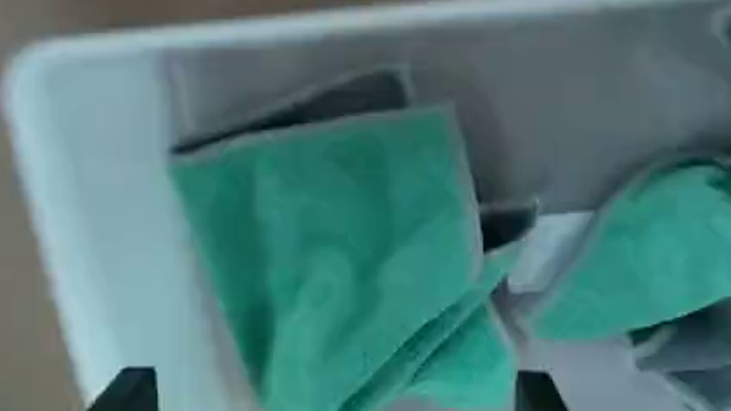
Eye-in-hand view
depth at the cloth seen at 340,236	24.9 cm
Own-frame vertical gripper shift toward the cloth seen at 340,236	Up
